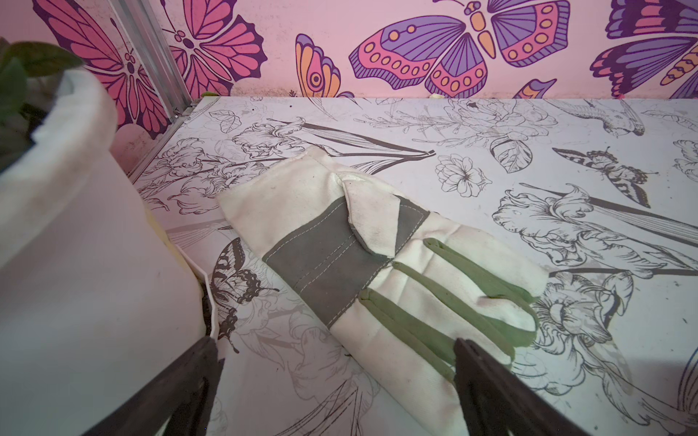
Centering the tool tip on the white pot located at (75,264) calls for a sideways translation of 8.5 centimeters to the left.
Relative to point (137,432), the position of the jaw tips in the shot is higher.
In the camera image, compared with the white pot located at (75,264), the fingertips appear lower.
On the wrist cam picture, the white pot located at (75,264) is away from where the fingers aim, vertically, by 3.9 centimeters up.
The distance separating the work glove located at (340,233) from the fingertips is 12.7 centimeters.
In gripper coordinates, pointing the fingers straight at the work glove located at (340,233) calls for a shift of 0.1 centimeters to the right and 2.5 centimeters down.
